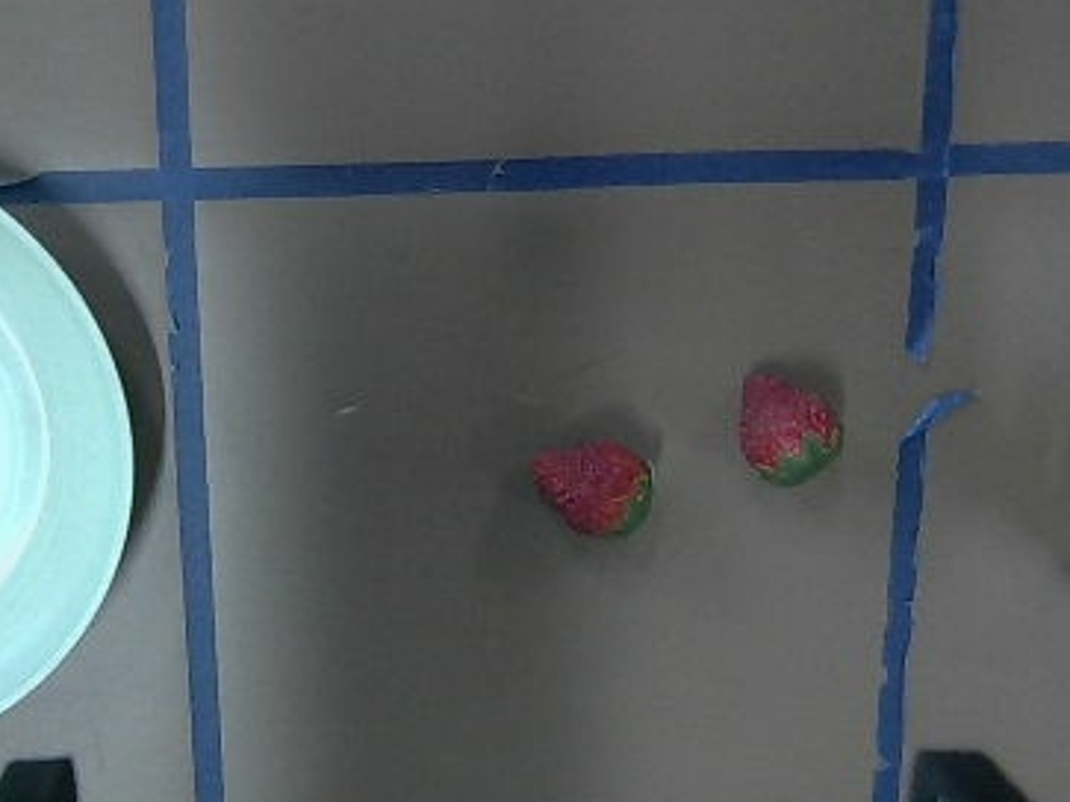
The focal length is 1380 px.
How wide should I open the fingers to get around the strawberry at <593, 482>? Use mm. 32
